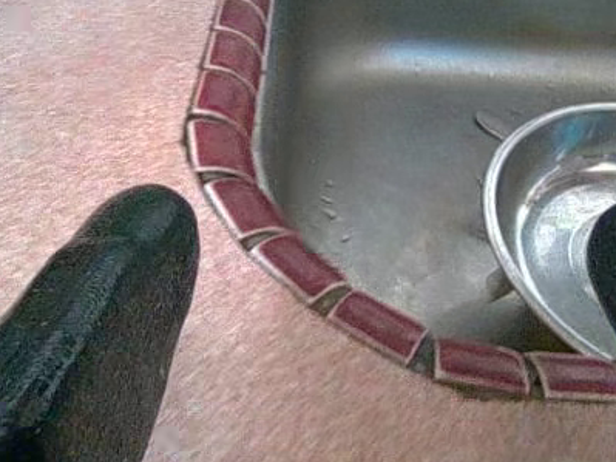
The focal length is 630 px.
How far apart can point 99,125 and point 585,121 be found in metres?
0.241

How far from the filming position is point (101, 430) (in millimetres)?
71

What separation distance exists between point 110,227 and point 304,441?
50 millimetres

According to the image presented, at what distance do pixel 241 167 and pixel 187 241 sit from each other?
0.192ft

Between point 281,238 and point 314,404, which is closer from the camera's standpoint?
point 314,404

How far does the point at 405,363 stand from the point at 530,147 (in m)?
0.206

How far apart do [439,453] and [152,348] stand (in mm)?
54

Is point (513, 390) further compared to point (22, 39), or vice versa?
point (22, 39)

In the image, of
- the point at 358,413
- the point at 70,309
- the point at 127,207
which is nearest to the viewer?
the point at 70,309

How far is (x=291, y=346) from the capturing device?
11.9cm

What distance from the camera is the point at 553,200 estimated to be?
29.2cm

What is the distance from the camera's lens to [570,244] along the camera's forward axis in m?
0.279

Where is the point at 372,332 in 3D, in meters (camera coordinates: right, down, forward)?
(0.013, 0.020, 0.122)

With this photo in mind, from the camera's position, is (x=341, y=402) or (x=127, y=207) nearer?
(x=127, y=207)

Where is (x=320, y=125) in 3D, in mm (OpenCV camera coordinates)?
(7, -64, 374)

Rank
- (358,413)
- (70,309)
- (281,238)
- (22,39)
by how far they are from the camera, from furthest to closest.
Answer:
1. (22,39)
2. (281,238)
3. (358,413)
4. (70,309)

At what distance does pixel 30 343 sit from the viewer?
66 mm

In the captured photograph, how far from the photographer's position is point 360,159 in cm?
36.8

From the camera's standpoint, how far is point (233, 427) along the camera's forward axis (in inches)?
4.32

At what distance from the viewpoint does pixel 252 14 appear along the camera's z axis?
0.199 metres

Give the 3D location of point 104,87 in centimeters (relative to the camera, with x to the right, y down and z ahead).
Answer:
(-5.4, -3.8, 16.7)

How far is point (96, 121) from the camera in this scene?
0.158 meters
